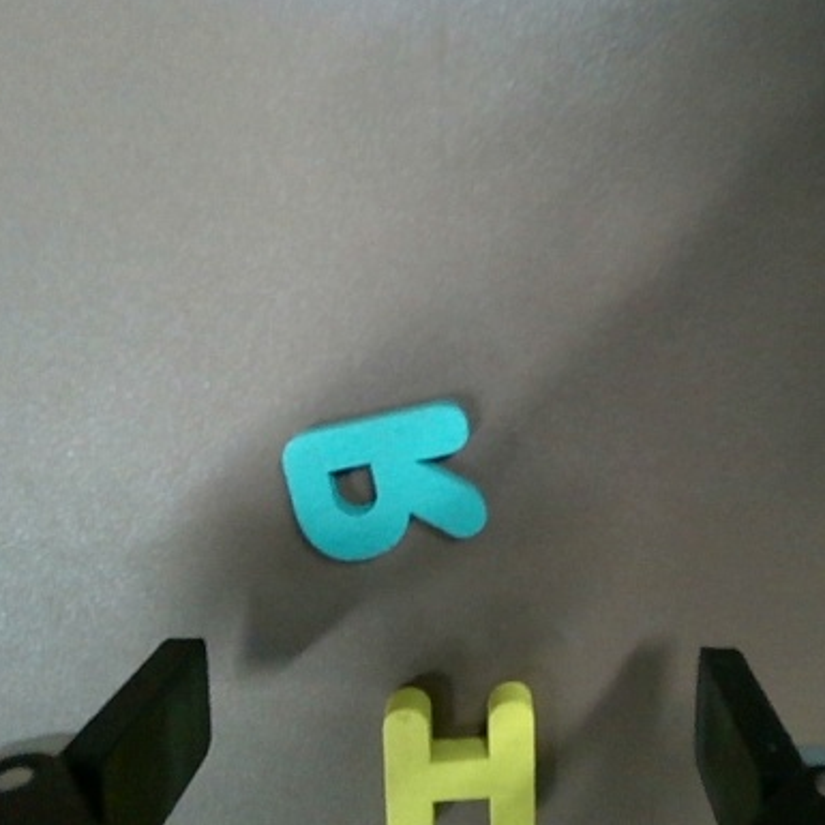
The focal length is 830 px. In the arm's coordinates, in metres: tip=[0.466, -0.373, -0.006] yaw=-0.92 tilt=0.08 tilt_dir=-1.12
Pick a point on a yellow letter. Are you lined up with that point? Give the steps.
Yellow letter: pixel (429, 770)
Spot straight below the gripper: (453, 685)
Offset right in the picture ≈ -0.005 m
Offset up in the picture ≈ -0.013 m
Picture right, in the arm's axes = (cos(yaw), sin(yaw)) = (cos(-0.92), sin(-0.92)) = (0.606, -0.796)
Picture up, in the arm's axes = (-sin(yaw), cos(yaw)) = (0.796, 0.606)
Move = offset right × picture right + offset up × picture up = -0.005 × (0.606, -0.796) + (-0.013) × (0.796, 0.606) = (-0.013, -0.004) m
New position = tip + move = (0.466, -0.373) + (-0.013, -0.004) = (0.453, -0.377) m
Distance to move = √((-0.013)² + (-0.004)²) = 0.014 m
Lined up (within 0.02 m)? 0.014 < 0.02, so yes
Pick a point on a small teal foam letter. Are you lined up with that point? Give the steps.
Small teal foam letter: pixel (397, 444)
Spot straight below the gripper: (453, 685)
Offset right in the picture ≈ -0.009 m
Offset up in the picture ≈ 0.051 m
Picture right, in the arm's axes = (cos(yaw), sin(yaw)) = (cos(-0.92), sin(-0.92)) = (0.606, -0.796)
Picture up, in the arm's axes = (-sin(yaw), cos(yaw)) = (0.796, 0.606)
Move = offset right × picture right + offset up × picture up = -0.009 × (0.606, -0.796) + 0.051 × (0.796, 0.606) = (0.035, 0.038) m
New position = tip + move = (0.466, -0.373) + (0.035, 0.038) = (0.501, -0.335) m
Distance to move = √(0.035² + 0.038²) = 0.052 m
Lined up (within 0.02 m)? 0.052 ≥ 0.02, so no
